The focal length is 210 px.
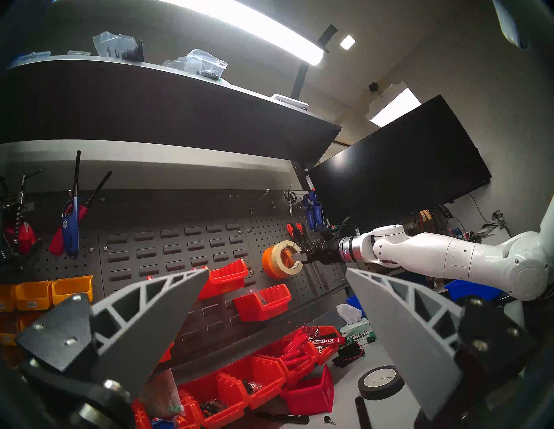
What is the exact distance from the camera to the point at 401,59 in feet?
7.061

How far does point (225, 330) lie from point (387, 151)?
832 millimetres

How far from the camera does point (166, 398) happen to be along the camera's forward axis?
35.5 cm

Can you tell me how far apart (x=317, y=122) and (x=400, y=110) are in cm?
65.9

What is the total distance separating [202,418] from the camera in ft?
1.050

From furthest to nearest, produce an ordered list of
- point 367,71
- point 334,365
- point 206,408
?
point 367,71, point 334,365, point 206,408

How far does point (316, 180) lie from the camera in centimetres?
91.7

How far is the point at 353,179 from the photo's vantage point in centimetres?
83.0

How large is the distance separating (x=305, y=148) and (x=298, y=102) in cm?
26.9

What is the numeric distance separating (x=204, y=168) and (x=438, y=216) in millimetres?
1698

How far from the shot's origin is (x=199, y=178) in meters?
0.904

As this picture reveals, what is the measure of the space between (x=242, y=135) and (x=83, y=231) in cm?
62.2

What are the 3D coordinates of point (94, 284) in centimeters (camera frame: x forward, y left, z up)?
(45.5, 45.9, -17.3)

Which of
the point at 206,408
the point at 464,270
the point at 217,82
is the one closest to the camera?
the point at 464,270

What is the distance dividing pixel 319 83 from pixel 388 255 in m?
2.368

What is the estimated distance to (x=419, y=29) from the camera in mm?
1770

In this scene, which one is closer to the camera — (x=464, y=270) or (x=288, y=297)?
(x=464, y=270)

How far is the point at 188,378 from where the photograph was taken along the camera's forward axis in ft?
1.588

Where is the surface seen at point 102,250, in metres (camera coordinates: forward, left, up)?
(0.499, 0.463, -0.094)

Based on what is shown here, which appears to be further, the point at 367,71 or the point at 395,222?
the point at 367,71

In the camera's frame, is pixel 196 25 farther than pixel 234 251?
Yes

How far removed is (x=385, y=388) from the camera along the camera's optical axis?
0.384 m

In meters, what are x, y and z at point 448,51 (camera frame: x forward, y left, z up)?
(1.815, -1.972, 1.890)
